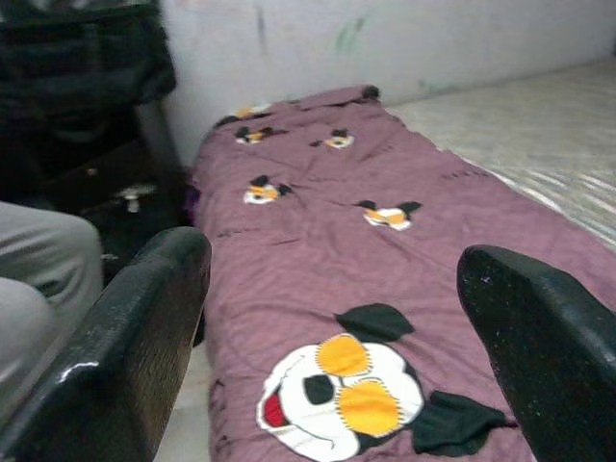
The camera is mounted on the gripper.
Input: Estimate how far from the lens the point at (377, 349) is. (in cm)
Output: about 50.6 centimeters
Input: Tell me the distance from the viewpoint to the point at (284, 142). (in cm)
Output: about 122.2 centimeters
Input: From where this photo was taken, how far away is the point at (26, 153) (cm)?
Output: about 98.4 centimeters
